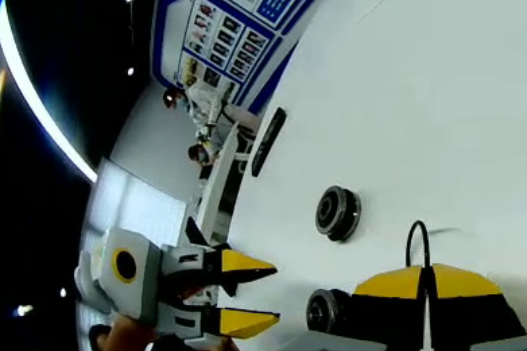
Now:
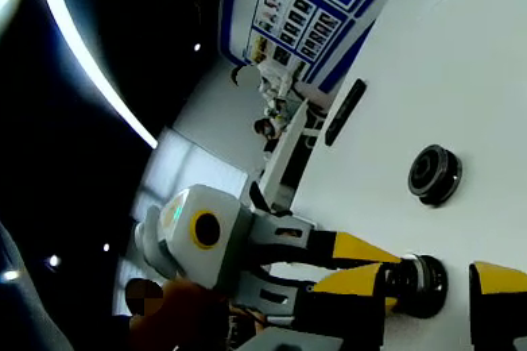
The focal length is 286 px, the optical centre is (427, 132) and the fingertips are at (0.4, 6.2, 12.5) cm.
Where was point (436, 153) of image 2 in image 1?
[336, 194]
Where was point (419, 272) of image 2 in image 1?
[329, 304]
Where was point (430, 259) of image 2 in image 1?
[338, 293]
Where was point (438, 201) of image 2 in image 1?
[343, 238]
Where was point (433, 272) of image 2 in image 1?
[339, 304]
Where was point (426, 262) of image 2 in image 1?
[334, 296]
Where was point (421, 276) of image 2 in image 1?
[331, 308]
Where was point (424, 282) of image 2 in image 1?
[334, 314]
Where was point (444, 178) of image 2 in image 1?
[344, 217]
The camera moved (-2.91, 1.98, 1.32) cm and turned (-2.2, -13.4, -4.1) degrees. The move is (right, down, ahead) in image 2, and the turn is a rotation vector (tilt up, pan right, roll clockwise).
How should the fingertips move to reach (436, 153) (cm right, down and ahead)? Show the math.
Match in image 1: (336, 194)
Lens distortion: too large to triangulate
Depth ≈ 20.6 cm
Right of the camera = (x − centre x) × depth ÷ focal length = (436 − 427) × 20.6 ÷ 286 = 0.6 cm
Down from the camera = (y − centre y) × depth ÷ focal length = (153 − 132) × 20.6 ÷ 286 = 1.5 cm
Offset = (right, down, depth) − fingertips = (0.6, 1.5, 20.6) − (0.4, 6.2, 12.5) = (0.2, -4.7, 8.1) cm
Would the fingertips close on that exact spot? no
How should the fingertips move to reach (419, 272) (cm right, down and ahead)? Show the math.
Match in image 1: (329, 304)
Lens distortion: too large to triangulate
Depth ≈ 15.7 cm
Right of the camera ≈ -0.5 cm
Down from the camera ≈ 8.4 cm
Offset = (right, down, depth) − fingertips = (-0.5, 8.4, 15.7) − (0.4, 6.2, 12.5) = (-0.9, 2.2, 3.2) cm
Would the fingertips close on that exact spot? no
